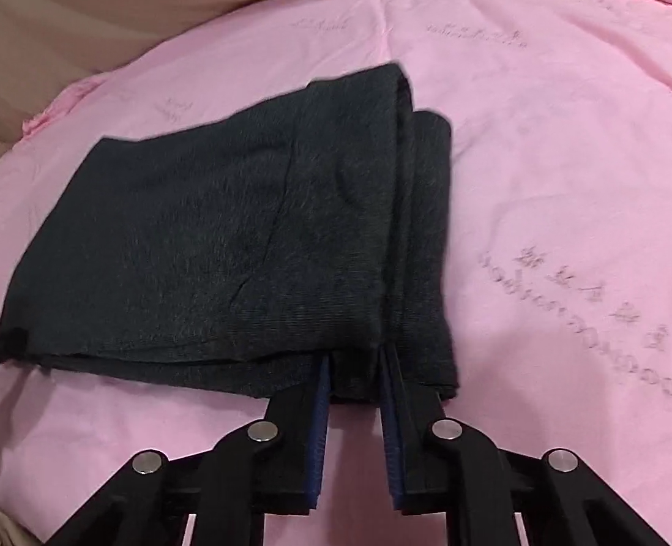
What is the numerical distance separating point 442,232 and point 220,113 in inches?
10.47

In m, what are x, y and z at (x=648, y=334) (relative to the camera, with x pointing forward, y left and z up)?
(0.109, -0.120, -0.025)

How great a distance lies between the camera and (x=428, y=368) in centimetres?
12.2

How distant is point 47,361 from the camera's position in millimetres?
176

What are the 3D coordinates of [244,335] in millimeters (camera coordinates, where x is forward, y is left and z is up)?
(126, 31, -21)

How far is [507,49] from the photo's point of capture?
10.02 inches

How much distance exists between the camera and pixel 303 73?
32.6 cm

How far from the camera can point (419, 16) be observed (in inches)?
13.35

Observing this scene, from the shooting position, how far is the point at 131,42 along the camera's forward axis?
1.695ft

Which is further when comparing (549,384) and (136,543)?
(549,384)

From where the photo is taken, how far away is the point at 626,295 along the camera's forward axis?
12.1 centimetres

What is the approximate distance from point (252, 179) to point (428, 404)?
132 mm

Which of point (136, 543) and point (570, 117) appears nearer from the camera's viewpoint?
point (136, 543)

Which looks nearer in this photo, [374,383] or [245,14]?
[374,383]

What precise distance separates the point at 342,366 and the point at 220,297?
55 millimetres

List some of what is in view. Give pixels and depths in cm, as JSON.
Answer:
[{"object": "pink sheet", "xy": [629, 220], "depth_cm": 13.8}, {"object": "folded pants", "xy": [231, 251], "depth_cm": 15.3}]

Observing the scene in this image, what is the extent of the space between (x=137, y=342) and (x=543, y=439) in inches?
6.34

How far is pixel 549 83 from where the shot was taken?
21.3 cm
